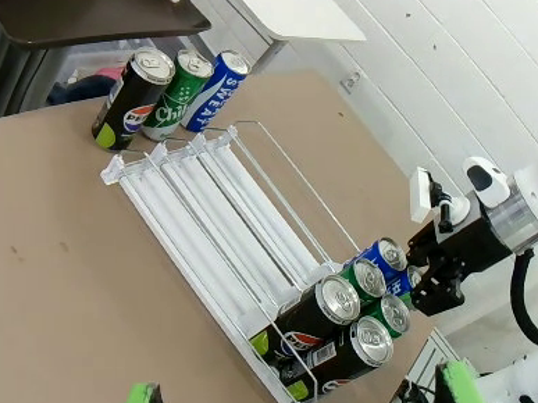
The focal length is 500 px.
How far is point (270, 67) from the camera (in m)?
2.303
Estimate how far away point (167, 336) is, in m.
0.528
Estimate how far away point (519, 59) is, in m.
1.766
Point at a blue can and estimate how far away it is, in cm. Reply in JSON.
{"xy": [385, 252], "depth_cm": 63.7}
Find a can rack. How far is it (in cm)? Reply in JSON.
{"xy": [218, 224], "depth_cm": 66.4}
